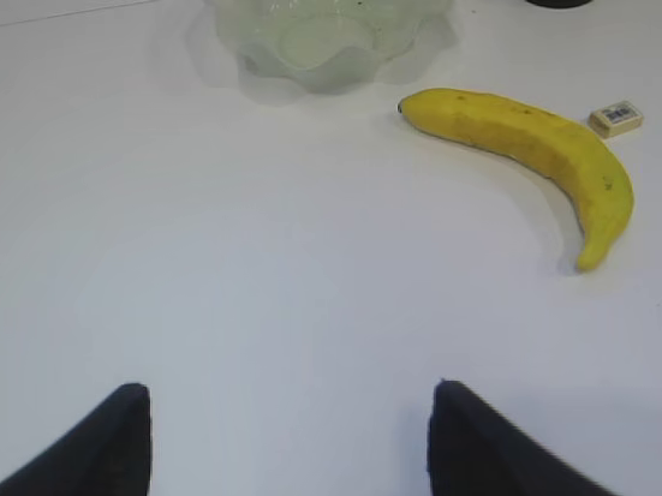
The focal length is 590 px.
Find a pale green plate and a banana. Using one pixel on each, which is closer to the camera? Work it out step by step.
Pale green plate: pixel (326, 36), depth ≈ 57.3 cm
Banana: pixel (530, 142), depth ≈ 42.9 cm
Depths: 42.9 < 57.3
Answer: banana
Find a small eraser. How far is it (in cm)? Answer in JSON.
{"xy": [616, 115], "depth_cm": 45.7}
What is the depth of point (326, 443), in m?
0.336
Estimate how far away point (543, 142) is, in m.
0.421
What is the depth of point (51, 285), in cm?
42.0
